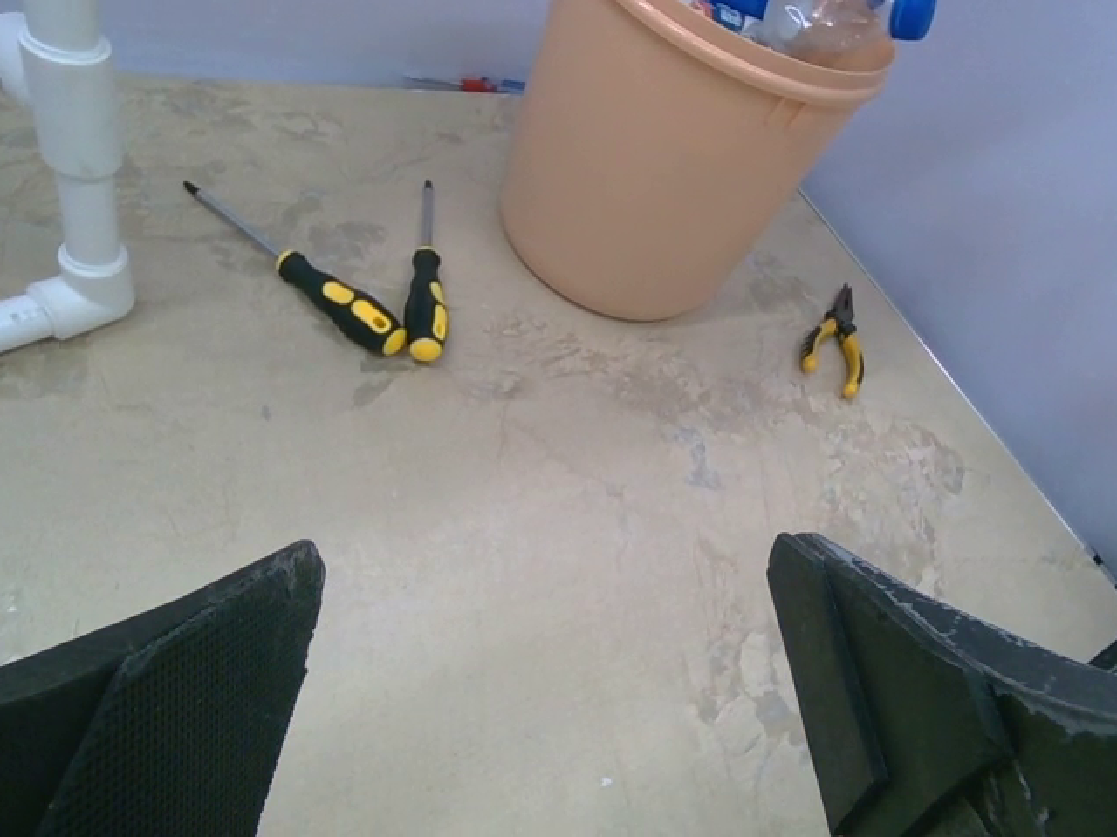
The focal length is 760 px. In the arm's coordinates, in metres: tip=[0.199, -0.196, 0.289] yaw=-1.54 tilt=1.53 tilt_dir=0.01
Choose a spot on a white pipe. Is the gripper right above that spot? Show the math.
White pipe: at (75, 176)
Spot straight below the gripper: (371, 826)
Error right in the picture ≈ -0.203 m
Error up in the picture ≈ 0.247 m
Picture right, in the arm's axes = (cos(yaw), sin(yaw)) = (cos(-1.54), sin(-1.54)) = (0.031, -1.000)
Picture up, in the arm's axes = (-sin(yaw), cos(yaw)) = (1.000, 0.031)
Move = error right × picture right + error up × picture up = -0.203 × (0.031, -1.000) + 0.247 × (1.000, 0.031) = (0.241, 0.211) m
New position = tip + move = (0.199, -0.196) + (0.241, 0.211) = (0.440, 0.015) m
Distance to move = √(0.241² + 0.211²) = 0.320 m
Lined up (within 0.02 m)? 0.320 ≥ 0.02, so no
